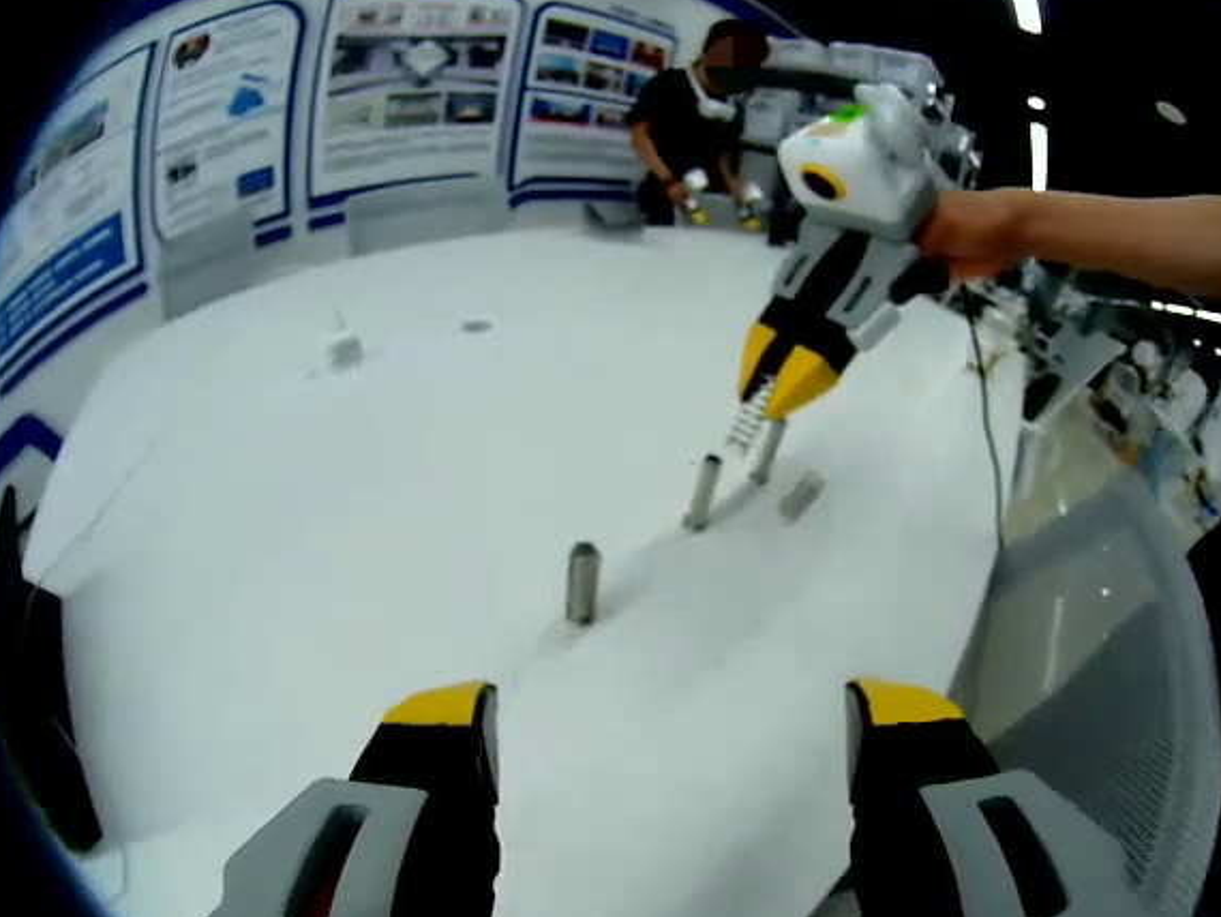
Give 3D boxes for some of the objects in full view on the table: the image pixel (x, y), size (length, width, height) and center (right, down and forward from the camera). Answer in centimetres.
- metal cylinder: [583, 564]; [1.3, 1.2, 5.6]; [-1.5, 6.8, 22.4] cm

